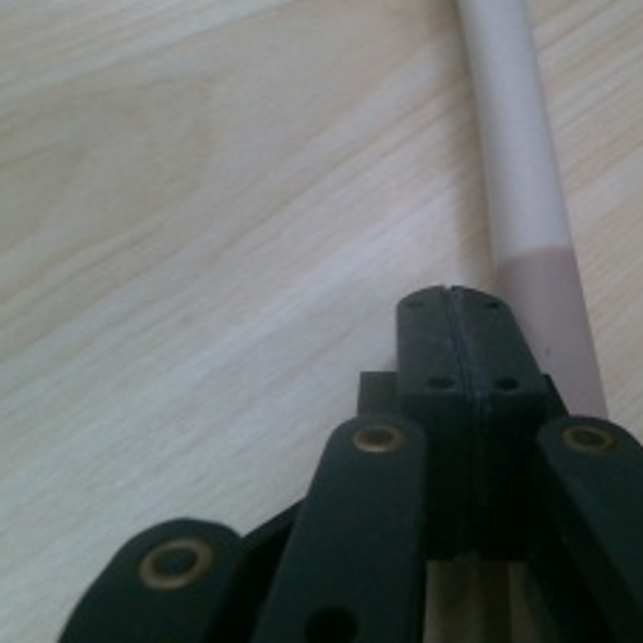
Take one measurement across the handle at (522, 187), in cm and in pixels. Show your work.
True size ≈ 1.3 cm
Opposite edges: (487, 194), (558, 180)
Apparent size = √((558 − 487)² + (194 − 180)²) = 72 px
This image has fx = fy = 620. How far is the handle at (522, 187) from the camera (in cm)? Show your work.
Depth = focal length × true size ÷ apparent size = 620 × 1.3 ÷ 72 = 11.2 cm
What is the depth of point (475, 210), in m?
0.132
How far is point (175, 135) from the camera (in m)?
0.131
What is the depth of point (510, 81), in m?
0.115
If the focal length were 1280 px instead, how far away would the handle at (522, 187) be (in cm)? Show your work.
Depth = focal length × true size ÷ apparent size = 1280 × 1.3 ÷ 72 = 23.1 cm
